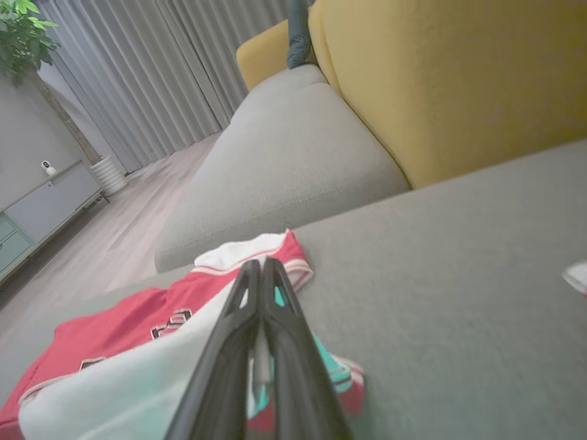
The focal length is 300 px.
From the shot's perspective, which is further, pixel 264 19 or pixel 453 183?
pixel 264 19

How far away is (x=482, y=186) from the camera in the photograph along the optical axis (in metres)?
0.345

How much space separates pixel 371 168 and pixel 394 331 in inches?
15.75

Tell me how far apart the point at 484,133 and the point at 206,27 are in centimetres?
353.6

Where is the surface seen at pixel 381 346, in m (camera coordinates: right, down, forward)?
(0.062, 0.089, 0.213)

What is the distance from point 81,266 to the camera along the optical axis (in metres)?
1.774

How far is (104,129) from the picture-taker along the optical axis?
3.583 metres

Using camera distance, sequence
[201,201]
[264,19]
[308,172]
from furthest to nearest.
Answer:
[264,19]
[201,201]
[308,172]

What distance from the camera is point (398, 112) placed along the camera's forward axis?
20.94 inches

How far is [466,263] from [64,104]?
4.182 metres

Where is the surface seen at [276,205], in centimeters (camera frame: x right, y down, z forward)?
(-3.4, -2.8, 58.3)

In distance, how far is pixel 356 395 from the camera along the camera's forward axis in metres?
0.183

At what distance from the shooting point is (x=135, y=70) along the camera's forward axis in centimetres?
331.9

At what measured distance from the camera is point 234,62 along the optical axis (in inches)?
132.74

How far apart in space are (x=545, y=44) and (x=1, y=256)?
2722mm

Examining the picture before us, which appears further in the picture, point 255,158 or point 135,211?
point 135,211

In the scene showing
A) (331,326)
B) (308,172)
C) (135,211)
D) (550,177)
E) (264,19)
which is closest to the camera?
(331,326)

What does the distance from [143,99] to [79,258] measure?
2.324 metres

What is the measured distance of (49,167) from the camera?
2.707m

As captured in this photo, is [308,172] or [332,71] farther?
[332,71]

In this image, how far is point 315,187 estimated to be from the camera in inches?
22.62

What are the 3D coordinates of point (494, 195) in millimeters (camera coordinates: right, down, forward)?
(198, -23, 323)

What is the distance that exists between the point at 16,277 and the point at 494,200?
10.183ft
